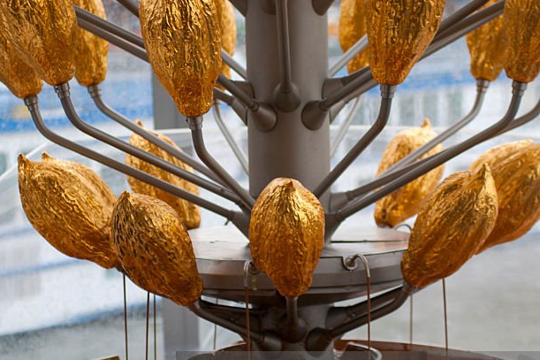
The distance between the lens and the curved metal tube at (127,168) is 6.7 feet.
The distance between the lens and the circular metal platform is 6.5 feet.
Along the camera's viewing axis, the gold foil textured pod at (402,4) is 5.9 feet out.
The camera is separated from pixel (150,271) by 6.2 feet.
